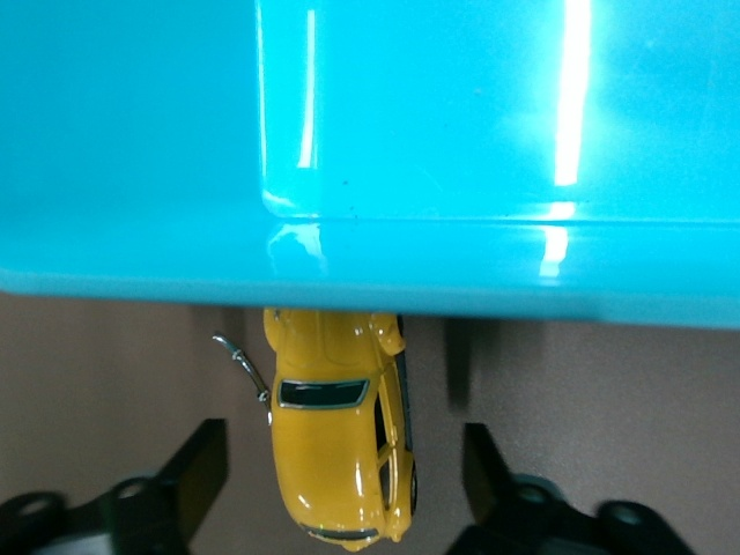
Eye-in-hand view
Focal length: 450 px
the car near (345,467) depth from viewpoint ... 14 centimetres
